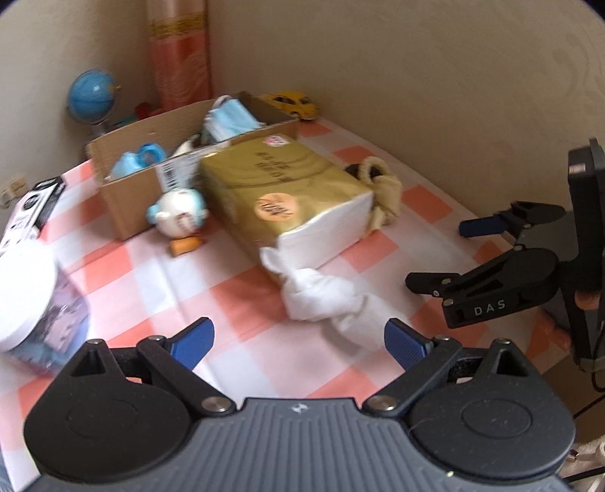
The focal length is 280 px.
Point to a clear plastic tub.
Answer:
(34, 302)

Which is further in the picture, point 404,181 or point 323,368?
point 404,181

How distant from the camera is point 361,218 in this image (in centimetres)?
23.6

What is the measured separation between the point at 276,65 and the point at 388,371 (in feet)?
1.90

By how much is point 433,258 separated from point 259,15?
0.59m

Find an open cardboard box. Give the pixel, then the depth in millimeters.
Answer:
[151,167], 219 millimeters

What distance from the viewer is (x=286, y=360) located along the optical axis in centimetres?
18.4

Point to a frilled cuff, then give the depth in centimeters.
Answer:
(381, 189), 26.7 centimeters

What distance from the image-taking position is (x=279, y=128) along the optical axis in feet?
0.94

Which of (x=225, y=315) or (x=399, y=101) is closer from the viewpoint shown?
(x=225, y=315)

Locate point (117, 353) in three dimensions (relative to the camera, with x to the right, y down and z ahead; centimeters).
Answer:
(-6.6, 3.6, 8.1)

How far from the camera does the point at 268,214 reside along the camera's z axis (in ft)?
0.63

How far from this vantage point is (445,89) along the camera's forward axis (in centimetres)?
26.9

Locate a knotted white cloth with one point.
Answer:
(328,299)

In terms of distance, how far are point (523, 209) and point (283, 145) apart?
241 millimetres

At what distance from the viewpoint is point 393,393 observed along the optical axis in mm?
64

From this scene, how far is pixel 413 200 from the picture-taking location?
1.015 feet

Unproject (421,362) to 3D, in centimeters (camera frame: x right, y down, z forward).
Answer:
(3.7, 3.4, 7.7)

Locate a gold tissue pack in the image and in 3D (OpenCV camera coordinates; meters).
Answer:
(287, 196), at (-0.010, -0.042, 0.204)

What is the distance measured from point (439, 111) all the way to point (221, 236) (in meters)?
0.30

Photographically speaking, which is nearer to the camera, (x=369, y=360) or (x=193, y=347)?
(x=193, y=347)

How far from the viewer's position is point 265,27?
454 millimetres
